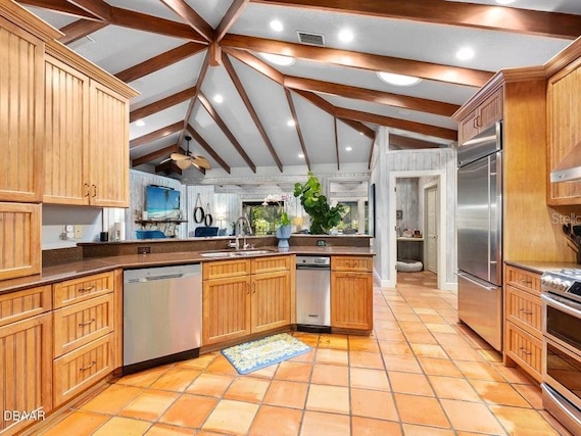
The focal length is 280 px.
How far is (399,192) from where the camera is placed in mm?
7512

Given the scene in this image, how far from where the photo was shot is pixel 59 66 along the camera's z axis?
6.63 ft

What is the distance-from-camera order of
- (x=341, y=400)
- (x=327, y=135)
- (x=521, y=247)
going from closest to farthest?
(x=341, y=400)
(x=521, y=247)
(x=327, y=135)

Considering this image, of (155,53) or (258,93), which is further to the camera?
(258,93)

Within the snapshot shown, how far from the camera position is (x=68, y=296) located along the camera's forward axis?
182 cm

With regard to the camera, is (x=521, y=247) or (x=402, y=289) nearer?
(x=521, y=247)

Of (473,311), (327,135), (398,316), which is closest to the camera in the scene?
(473,311)

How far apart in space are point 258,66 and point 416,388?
4.43 m

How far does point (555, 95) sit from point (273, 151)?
6107mm

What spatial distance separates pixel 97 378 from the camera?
202cm

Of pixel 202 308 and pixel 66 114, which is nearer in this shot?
pixel 66 114

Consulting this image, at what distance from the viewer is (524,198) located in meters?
2.41

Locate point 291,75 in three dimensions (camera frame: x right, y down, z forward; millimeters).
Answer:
(16, -2280, 4543)

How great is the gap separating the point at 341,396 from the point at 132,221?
714 centimetres

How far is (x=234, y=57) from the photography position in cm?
436

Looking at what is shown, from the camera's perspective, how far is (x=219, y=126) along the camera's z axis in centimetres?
686

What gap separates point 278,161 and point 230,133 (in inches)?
65.9

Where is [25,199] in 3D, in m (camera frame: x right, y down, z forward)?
(-1.61, -0.11, 1.72)

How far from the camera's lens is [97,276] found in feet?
6.63

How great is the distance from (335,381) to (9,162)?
8.50 feet

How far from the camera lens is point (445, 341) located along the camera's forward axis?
2897mm

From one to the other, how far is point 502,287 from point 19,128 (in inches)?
146

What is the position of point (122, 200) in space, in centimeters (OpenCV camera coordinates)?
(-154, -16, 260)
